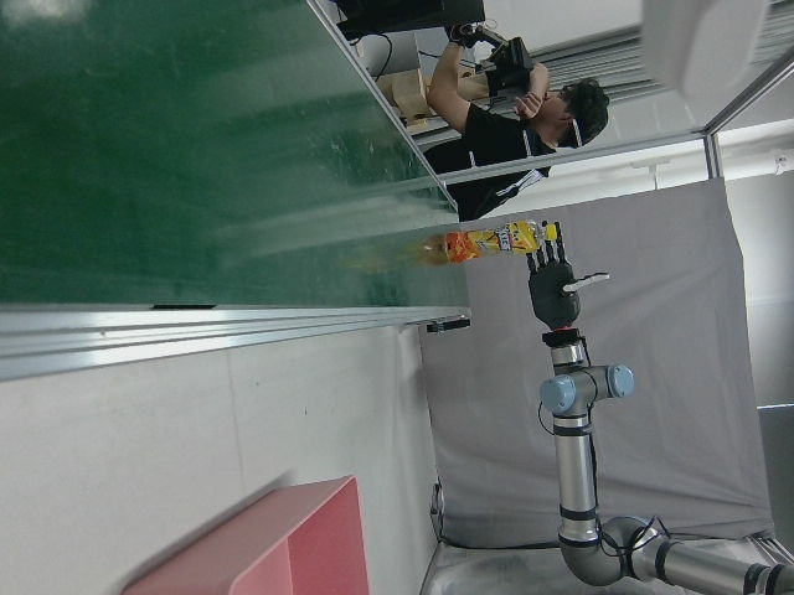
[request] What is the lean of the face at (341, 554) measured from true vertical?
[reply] 1°
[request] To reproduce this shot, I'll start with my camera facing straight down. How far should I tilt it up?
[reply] 79°
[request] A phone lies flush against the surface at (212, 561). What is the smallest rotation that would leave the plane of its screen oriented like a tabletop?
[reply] 85°
